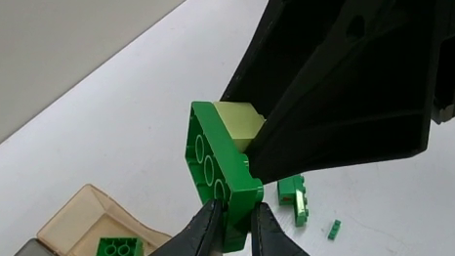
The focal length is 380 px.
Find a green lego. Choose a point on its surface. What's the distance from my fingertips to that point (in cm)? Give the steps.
Where the fingertips would meet: pixel (236, 209), depth: about 14.9 cm
Green lego: pixel (117, 252), depth: about 44.6 cm
Forward = object depth - fingertip depth = 44.6 - 14.9 = 29.7 cm
Right of the fingertips: about -15.1 cm
Down from the fingertips: about 8.3 cm
Straight-line distance = sqrt(forward^2 + right^2 + down^2) = sqrt(29.7^2 + (-15.1)^2 + 8.3^2) = 34.3 cm
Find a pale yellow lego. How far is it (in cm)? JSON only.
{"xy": [243, 122], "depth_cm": 16.7}
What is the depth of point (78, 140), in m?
0.559
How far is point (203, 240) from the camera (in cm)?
10.2
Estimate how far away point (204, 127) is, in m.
0.159
